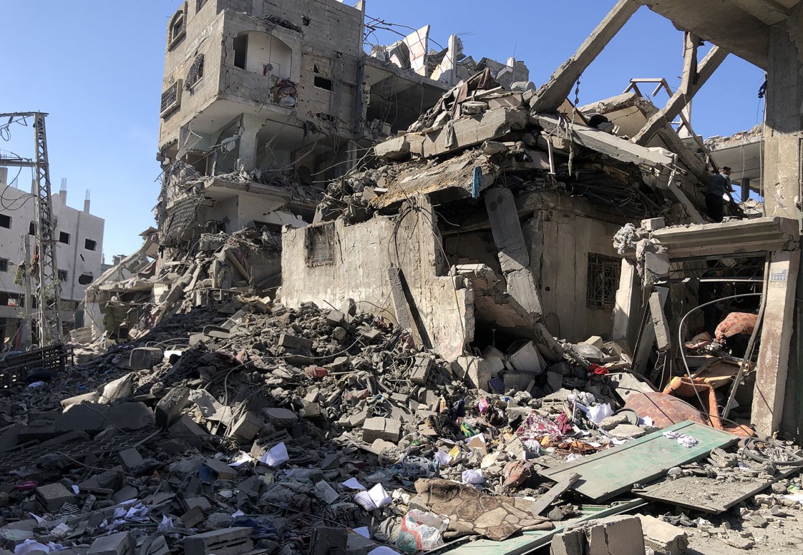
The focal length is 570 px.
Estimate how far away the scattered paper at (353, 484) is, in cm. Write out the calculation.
Edge pixels: (342, 482), (365, 489)
Real span ≈ 22.7 cm
Apparent span = √((365 - 342)² + (489 - 482)²) = 24 px
Distance from the camera = focal length × real span / apparent span = 570 × 22.7 / 24 = 539.1 cm
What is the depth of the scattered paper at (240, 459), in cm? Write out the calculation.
Edge pixels: (243, 451), (230, 466)
Real span ≈ 21.7 cm
Apparent span = √((243 - 230)² + (466 - 451)²) = 20 px
Distance from the camera = focal length × real span / apparent span = 570 × 21.7 / 20 = 618.5 cm
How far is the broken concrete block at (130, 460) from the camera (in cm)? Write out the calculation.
Edge pixels: (128, 448), (136, 469)
Real span ≈ 22.8 cm
Apparent span = √((136 - 128)² + (469 - 448)²) = 22 px
Distance from the camera = focal length × real span / apparent span = 570 × 22.8 / 22 = 590.7 cm
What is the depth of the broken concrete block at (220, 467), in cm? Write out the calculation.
Edge pixels: (206, 459), (234, 479)
Real span ≈ 33.7 cm
Apparent span = √((234 - 206)² + (479 - 459)²) = 34 px
Distance from the camera = focal length × real span / apparent span = 570 × 33.7 / 34 = 565.0 cm
